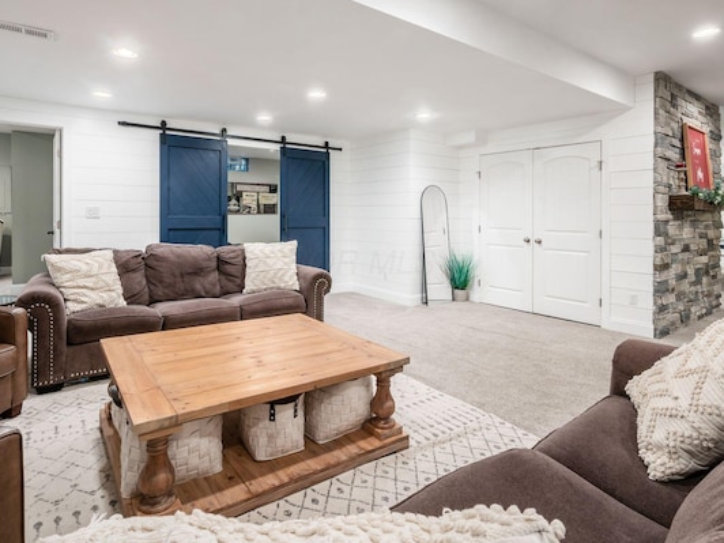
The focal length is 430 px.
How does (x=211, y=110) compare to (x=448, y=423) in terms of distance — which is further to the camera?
(x=211, y=110)

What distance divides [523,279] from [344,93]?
126 inches

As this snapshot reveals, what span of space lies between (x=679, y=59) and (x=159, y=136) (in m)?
5.38

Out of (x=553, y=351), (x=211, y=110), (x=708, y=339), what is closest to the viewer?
(x=708, y=339)

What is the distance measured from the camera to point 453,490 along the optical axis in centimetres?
110

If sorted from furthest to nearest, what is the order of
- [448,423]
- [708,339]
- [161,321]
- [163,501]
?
[161,321], [448,423], [163,501], [708,339]

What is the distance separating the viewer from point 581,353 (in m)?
3.81

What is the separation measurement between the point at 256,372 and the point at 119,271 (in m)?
2.33

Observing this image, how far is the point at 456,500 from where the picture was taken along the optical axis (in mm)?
1065

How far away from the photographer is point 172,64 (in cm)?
334

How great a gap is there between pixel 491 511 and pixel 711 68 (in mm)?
5214

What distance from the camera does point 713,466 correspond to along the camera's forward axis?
44.6 inches

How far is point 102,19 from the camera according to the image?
2.57m

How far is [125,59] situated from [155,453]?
9.98 feet

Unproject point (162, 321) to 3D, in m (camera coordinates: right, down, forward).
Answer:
(-1.54, 0.38, 3.27)

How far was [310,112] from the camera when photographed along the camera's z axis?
16.1 feet

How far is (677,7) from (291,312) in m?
3.64

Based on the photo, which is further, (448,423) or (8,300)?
(8,300)

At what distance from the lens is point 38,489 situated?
1821 millimetres

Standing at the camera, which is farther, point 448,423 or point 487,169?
point 487,169

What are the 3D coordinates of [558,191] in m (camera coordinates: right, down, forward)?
(2.29, -0.94, 5.07)

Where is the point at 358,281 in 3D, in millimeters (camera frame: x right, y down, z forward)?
(-63, 141, 6742)

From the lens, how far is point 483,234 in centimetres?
603
